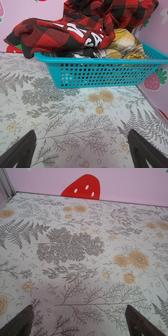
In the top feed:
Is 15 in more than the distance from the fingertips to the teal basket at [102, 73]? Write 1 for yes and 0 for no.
1
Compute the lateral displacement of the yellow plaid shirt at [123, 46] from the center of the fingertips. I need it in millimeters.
Best guess: 141 mm to the right.
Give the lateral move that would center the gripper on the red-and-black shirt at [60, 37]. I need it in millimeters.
About 41 mm to the left, I think.
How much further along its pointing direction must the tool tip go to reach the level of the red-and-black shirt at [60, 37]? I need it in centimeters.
Approximately 14.2 cm.
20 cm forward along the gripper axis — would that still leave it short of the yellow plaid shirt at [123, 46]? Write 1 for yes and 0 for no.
1
